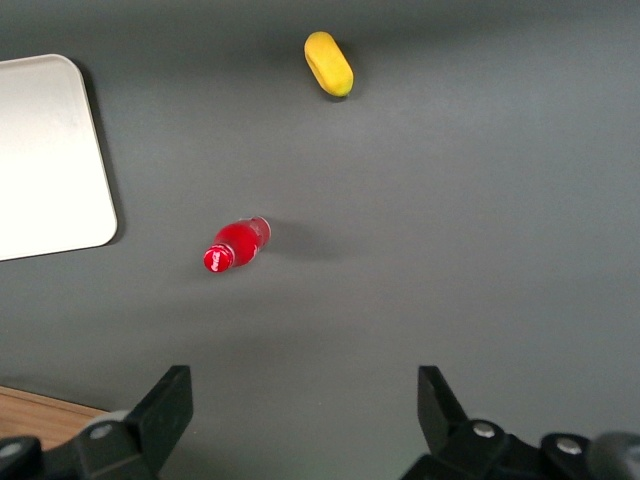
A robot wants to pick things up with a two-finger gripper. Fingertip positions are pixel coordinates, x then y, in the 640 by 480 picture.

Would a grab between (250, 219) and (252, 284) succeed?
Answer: No

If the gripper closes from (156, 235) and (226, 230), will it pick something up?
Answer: No

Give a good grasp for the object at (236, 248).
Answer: [[214, 230], [248, 268]]

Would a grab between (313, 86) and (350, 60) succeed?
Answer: Yes

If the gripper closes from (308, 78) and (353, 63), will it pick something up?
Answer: Yes

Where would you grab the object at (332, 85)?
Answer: [[308, 79], [348, 54]]

